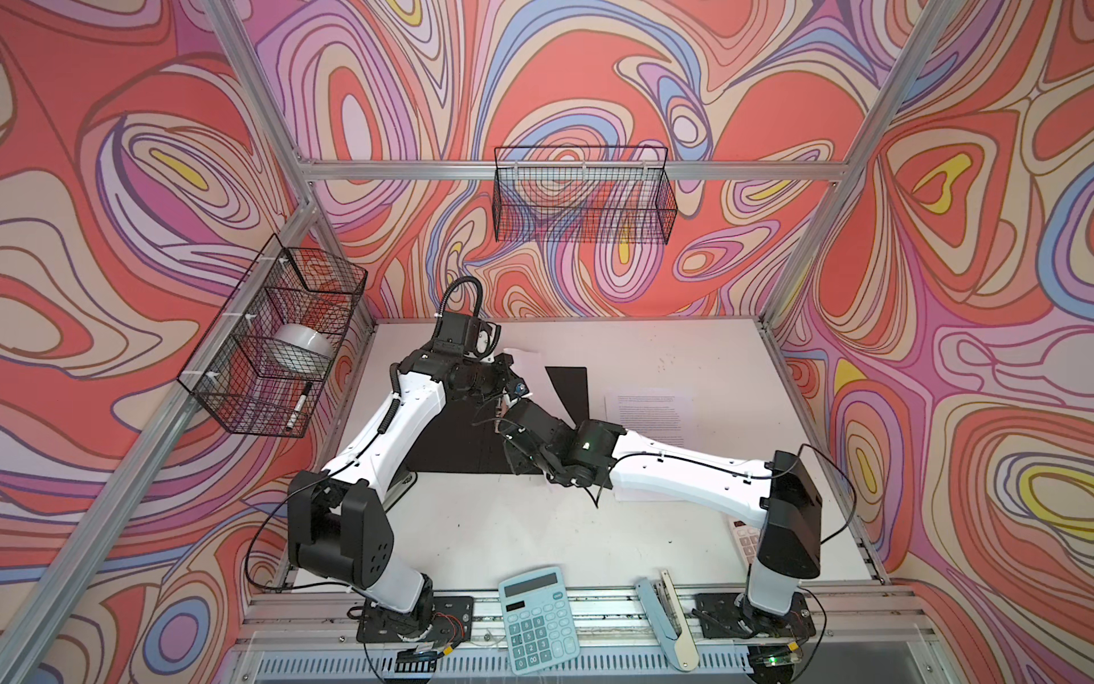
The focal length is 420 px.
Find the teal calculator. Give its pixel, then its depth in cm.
(537, 614), 73.4 cm
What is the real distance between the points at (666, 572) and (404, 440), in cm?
54.6
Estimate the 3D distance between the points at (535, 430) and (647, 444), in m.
0.145
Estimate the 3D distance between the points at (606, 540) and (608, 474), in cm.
39.1
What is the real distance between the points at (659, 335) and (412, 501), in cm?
78.4
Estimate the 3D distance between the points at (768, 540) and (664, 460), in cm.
13.3
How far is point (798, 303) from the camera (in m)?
1.145
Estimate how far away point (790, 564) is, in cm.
46.8
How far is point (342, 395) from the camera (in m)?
1.119
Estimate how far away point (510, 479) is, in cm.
92.5
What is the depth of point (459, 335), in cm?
65.7
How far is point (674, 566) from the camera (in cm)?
81.4
